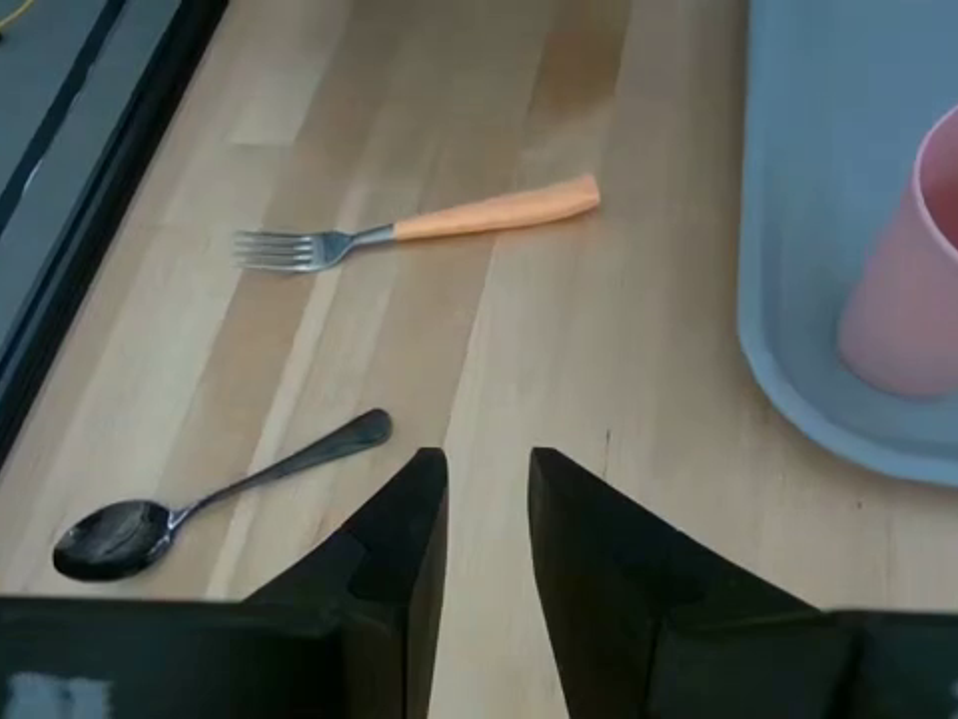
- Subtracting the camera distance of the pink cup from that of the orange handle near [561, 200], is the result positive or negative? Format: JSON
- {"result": "positive"}
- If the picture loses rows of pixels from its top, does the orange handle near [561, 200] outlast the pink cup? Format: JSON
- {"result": "no"}
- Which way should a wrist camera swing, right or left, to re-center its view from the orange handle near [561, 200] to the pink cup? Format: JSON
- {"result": "right"}
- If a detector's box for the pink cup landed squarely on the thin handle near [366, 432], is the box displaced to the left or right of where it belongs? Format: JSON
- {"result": "left"}
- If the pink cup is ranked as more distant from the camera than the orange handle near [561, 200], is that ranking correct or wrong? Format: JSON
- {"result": "wrong"}
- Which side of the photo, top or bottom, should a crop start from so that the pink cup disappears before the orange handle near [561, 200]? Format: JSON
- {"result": "bottom"}
